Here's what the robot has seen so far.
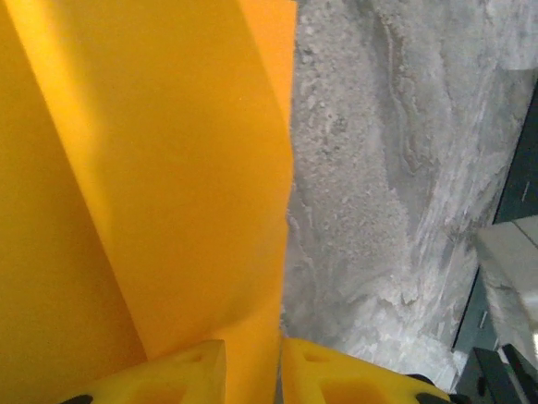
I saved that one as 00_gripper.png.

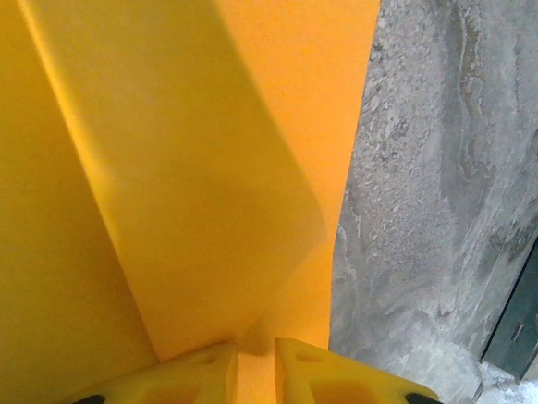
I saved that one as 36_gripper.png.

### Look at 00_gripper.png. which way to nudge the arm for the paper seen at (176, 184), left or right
left

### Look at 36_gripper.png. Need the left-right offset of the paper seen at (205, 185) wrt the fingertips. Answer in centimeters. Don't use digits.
left one centimetre

